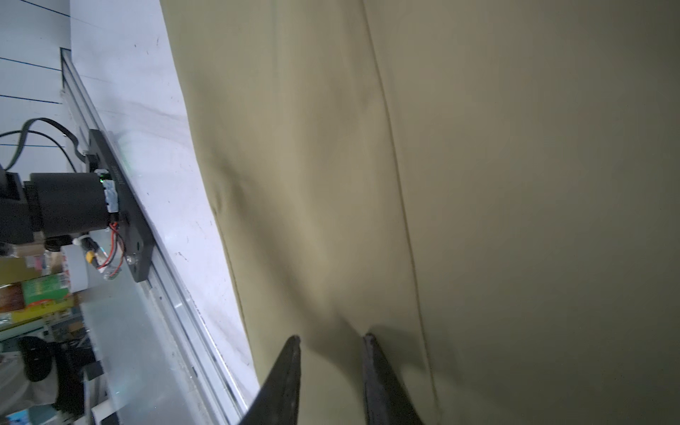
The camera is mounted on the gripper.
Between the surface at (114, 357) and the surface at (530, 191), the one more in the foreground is the surface at (530, 191).
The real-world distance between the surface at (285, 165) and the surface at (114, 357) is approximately 55cm.
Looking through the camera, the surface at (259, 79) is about 11cm away.
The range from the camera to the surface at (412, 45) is 7cm.
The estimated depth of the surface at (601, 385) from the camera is 6cm.
